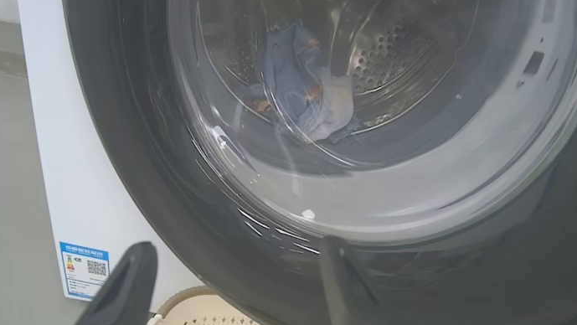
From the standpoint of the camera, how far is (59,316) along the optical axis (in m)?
0.536

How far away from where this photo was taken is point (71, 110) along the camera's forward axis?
392 millimetres

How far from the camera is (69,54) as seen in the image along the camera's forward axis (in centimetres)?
36.7

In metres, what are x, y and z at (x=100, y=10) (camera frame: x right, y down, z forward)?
(-0.152, -0.123, 0.318)

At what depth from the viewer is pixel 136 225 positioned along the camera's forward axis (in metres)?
0.468

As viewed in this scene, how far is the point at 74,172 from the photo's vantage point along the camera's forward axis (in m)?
0.429

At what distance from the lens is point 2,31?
3.228 feet

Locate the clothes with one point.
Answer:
(308, 93)

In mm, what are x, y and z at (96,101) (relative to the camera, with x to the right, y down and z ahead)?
(-174, -55, 355)

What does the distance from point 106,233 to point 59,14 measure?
0.254 metres

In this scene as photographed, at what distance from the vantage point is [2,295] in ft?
1.769

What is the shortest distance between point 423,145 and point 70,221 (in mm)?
410

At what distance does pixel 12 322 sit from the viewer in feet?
1.673
